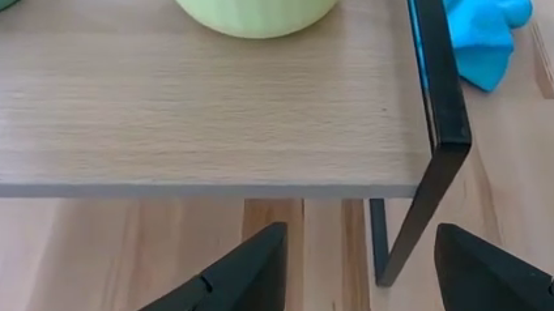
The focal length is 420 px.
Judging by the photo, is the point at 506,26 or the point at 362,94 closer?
the point at 362,94

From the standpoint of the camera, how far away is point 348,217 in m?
0.303

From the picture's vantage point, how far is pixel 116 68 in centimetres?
19.4

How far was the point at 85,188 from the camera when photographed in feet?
0.548

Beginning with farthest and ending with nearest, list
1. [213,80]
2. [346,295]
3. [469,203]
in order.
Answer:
[469,203]
[346,295]
[213,80]

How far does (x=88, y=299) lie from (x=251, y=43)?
0.668 ft

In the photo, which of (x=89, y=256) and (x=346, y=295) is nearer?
(x=346, y=295)

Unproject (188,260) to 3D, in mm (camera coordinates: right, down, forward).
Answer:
(-59, 72, 296)

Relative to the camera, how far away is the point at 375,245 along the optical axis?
0.291m

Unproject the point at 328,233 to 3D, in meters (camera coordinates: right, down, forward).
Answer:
(0.037, 0.055, 0.299)

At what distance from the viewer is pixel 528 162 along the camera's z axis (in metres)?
0.315

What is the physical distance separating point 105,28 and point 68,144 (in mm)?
63

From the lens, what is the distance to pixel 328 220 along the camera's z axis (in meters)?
0.303

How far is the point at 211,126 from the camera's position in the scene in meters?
0.175

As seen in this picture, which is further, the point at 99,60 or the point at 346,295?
the point at 346,295

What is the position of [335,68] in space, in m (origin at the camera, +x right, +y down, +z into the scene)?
(0.026, -0.038, 0.186)

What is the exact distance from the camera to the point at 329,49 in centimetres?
19.2

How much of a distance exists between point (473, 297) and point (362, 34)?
0.469 feet

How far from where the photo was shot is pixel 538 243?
0.281 meters

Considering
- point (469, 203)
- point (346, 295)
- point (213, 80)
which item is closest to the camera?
point (213, 80)

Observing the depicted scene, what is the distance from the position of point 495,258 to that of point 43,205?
12.77 inches

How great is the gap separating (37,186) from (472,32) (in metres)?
0.329
